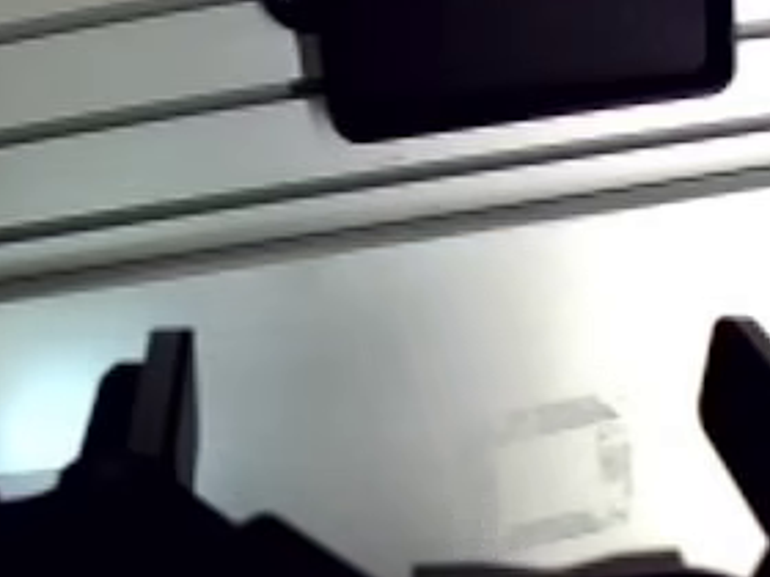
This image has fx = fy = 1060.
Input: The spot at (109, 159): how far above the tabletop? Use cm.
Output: 0.0 centimeters
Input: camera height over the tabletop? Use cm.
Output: 48.1 centimeters
